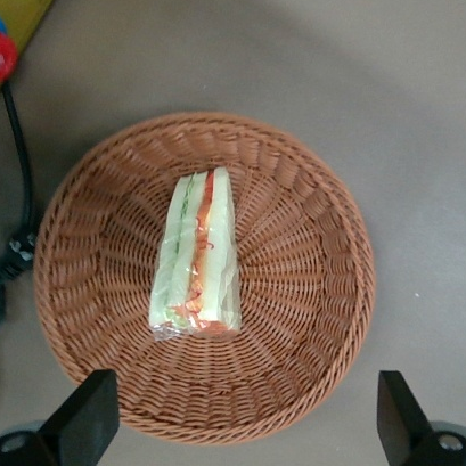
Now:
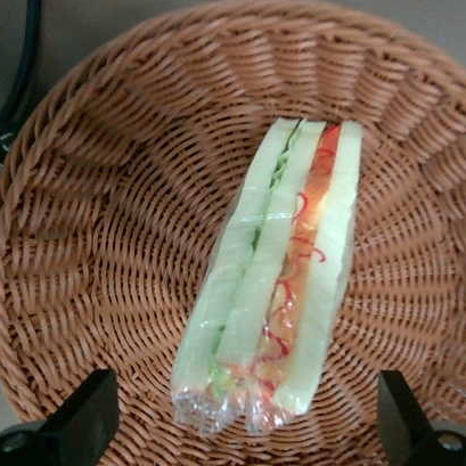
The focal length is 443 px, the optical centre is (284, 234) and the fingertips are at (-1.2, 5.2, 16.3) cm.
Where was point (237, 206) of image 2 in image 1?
[165, 233]
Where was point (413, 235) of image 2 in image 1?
[281, 218]
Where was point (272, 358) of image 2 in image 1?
[193, 299]
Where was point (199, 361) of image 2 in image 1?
[159, 310]
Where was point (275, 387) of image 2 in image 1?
[197, 312]
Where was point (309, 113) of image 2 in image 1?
[199, 167]
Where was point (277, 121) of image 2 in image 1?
[180, 179]
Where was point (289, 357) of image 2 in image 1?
[201, 296]
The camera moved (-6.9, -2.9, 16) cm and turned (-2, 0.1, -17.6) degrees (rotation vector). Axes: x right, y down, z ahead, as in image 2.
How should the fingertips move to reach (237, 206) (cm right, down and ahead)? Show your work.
Same point in image 1: (165, 233)
Lens distortion: small
With the camera's turn undone = (165, 233) rotated by (2, -0.1, 17.6) degrees = (172, 182)
Disparity in x = 172 - 237 = -65 px
Pixels from centre = 172 - 284 = -112 px
Depth = (focal length * move right - pixels from centre * move ahead) / disparity = (443 * (-6.9) - (-112) * 16) / (-65) = (-3056.7 - (-1792)) / (-65) = -1264.7 / (-65) = 19.5 cm
Right of the camera = (x - centre x) * depth / focal length = (237 - 284) * 19.5 / 443 = -2.1 cm
Down from the camera = (y - centre y) * depth / focal length = (206 - 234) * 19.5 / 443 = -1.2 cm
Offset = (right, down, depth) - fingertips = (-2.1, -1.2, 19.5) - (-1.2, 5.2, 16.3) = (-0.9, -6.4, 3.2) cm
Is that point where the fingertips would close? no
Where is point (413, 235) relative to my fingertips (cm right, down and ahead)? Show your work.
Same point in image 1: (281, 218)
Lens distortion: small
With the camera's turn undone = (281, 218) rotated by (2, -0.1, 17.6) degrees = (288, 202)
Disparity in x = 288 - 413 = -125 px
Pixels from centre = 288 - 284 = 4 px
Depth = (focal length * move right - pixels from centre * move ahead) / disparity = (443 * (-6.9) - 4 * 16) / (-125) = (-3056.7 - 64) / (-125) = -3120.7 / (-125) = 25.0 cm
Right of the camera = (x - centre x) * depth / focal length = (413 - 284) * 25.0 / 443 = 7.3 cm
Down from the camera = (y - centre y) * depth / focal length = (235 - 234) * 25.0 / 443 = 0.1 cm
Offset = (right, down, depth) - fingertips = (7.3, 0.1, 25.0) - (-1.2, 5.2, 16.3) = (8.5, -5.1, 8.7) cm
Is that point where the fingertips would close? no
